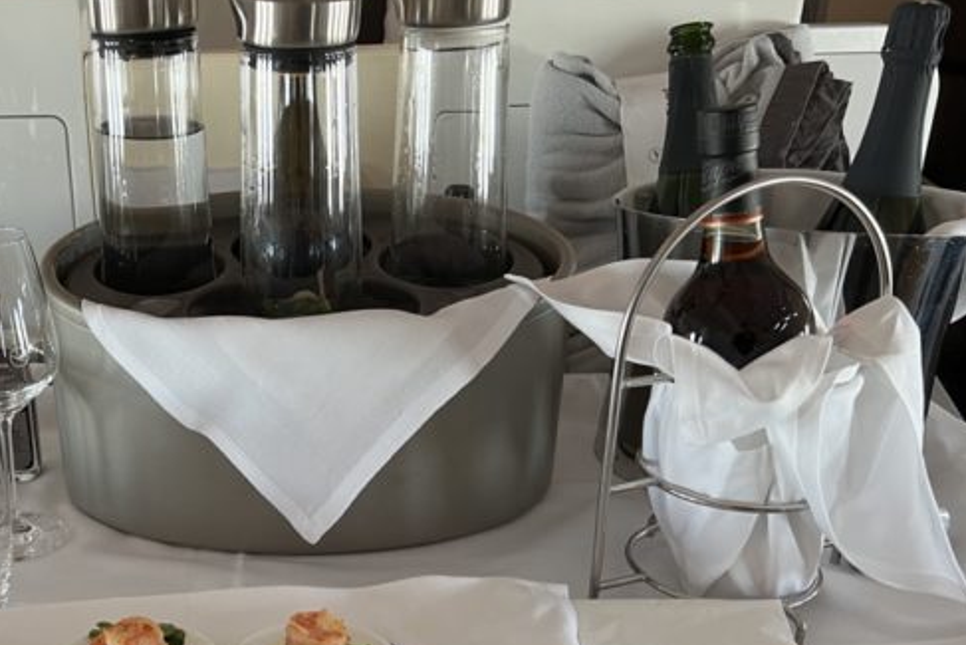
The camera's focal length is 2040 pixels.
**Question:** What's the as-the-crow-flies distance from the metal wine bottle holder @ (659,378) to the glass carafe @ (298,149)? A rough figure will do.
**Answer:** Roughly 0.3 metres in a straight line.

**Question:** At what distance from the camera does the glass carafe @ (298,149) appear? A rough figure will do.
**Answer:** The glass carafe @ (298,149) sits about 1.4 metres away.

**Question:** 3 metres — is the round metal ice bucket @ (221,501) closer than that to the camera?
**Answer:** Yes.

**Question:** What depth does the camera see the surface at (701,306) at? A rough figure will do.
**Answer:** Somewhere near 1.3 metres.

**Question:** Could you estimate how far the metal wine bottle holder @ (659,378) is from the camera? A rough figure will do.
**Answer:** It's roughly 1.3 metres from the lens.

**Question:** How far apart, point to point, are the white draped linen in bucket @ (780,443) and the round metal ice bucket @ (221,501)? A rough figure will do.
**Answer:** I get 0.4 metres.

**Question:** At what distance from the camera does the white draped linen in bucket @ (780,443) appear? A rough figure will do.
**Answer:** Around 1.2 metres.

